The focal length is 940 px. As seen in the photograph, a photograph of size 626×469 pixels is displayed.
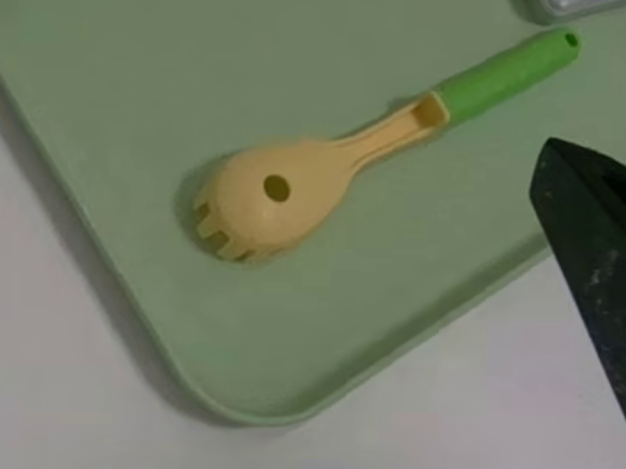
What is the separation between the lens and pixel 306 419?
30.8 centimetres

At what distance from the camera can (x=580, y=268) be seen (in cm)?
12.0

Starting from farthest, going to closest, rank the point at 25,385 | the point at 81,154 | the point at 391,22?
1. the point at 391,22
2. the point at 81,154
3. the point at 25,385

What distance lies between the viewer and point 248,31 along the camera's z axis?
34.7 cm

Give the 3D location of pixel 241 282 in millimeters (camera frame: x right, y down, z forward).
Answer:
(-26, 16, 322)

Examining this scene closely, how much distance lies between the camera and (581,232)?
0.391 ft

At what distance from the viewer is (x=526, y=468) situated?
0.34 meters

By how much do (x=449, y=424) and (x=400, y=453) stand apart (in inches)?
0.83

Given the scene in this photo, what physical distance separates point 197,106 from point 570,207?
0.23 metres

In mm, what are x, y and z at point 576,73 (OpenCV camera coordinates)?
(100, -64, 392)

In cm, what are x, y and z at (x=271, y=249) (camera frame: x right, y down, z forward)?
(-1.5, 0.5, 31.5)

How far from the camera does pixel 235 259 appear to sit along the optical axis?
12.73 inches

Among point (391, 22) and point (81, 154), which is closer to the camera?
point (81, 154)

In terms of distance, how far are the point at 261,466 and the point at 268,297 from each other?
5.6 centimetres

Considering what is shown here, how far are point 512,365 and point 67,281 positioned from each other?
0.16 meters

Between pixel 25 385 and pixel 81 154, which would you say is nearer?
pixel 25 385

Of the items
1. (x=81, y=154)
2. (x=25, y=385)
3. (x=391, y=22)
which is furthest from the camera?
(x=391, y=22)

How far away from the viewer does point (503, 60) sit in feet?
1.22

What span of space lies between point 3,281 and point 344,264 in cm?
11.8

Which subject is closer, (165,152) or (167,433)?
(167,433)

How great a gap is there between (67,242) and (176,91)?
0.07 m

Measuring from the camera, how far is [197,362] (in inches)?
12.22

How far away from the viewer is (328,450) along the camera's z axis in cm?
32.0
